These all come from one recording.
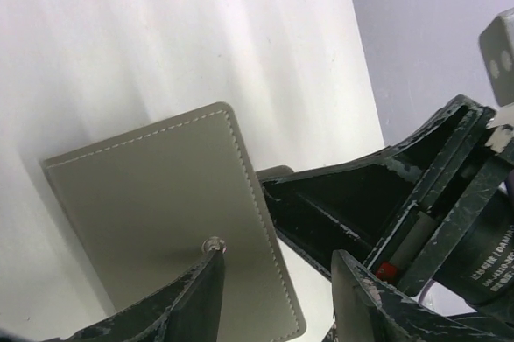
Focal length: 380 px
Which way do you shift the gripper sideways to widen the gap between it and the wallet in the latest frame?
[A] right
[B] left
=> A
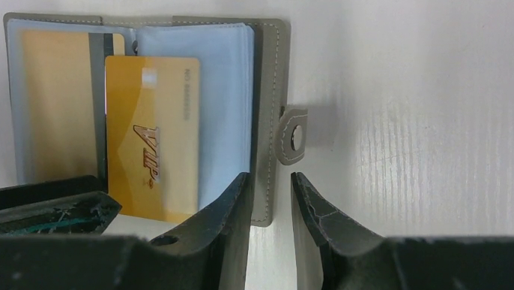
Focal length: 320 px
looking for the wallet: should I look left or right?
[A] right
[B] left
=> B
